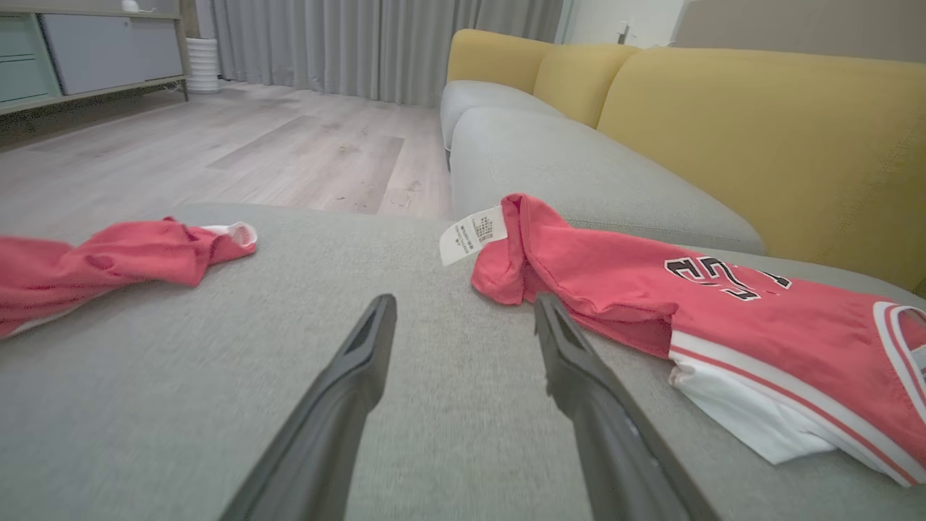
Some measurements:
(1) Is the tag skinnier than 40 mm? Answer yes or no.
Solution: Yes.
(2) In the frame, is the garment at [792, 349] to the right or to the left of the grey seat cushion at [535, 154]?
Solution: right
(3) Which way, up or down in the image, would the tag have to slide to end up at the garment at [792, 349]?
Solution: down
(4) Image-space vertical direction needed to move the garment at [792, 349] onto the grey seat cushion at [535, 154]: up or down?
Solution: up
